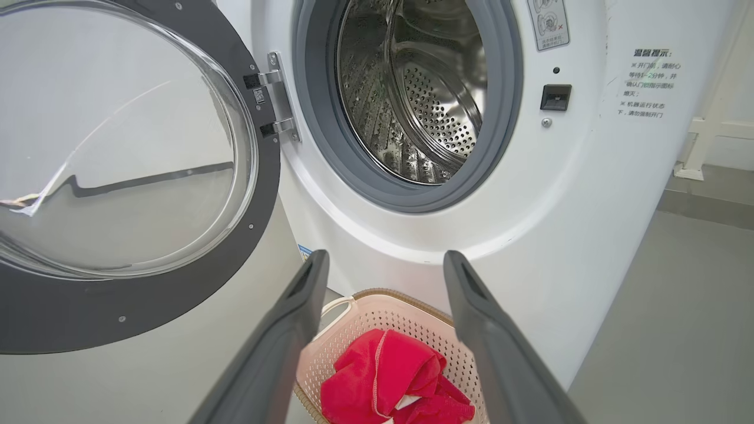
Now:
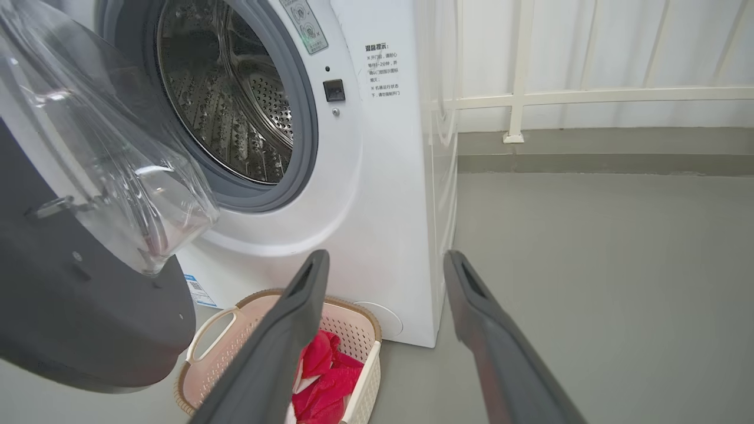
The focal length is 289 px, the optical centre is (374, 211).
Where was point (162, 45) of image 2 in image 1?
[345, 26]
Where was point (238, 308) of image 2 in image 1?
[354, 299]
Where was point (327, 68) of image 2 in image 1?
[556, 69]
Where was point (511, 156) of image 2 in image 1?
[683, 195]
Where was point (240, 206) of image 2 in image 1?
[384, 200]
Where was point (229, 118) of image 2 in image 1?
[377, 105]
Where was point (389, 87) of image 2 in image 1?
[649, 106]
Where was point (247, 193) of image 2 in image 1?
[389, 188]
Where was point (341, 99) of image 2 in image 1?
[561, 108]
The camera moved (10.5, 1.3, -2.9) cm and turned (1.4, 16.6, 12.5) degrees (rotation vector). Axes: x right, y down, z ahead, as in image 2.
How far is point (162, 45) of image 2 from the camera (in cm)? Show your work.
In image 1: (345, 26)
Lens distortion: too large to triangulate
Estimated depth ≈ 43.8 cm
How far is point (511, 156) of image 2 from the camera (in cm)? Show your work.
In image 1: (683, 195)
Lens distortion: too large to triangulate
Estimated depth ≈ 101.3 cm
